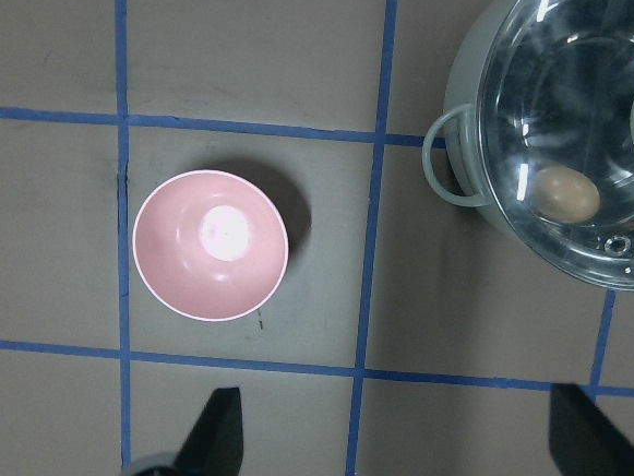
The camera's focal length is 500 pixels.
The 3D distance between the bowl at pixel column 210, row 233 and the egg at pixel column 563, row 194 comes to 31.6cm.
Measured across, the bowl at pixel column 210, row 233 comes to 13.4cm.
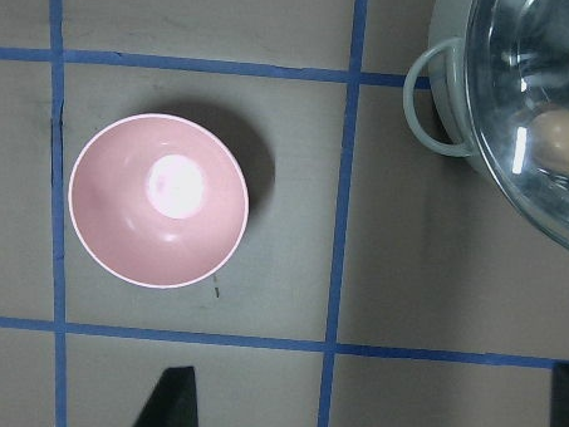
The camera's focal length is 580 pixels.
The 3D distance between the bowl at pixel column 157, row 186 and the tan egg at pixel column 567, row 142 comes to 31.7cm.
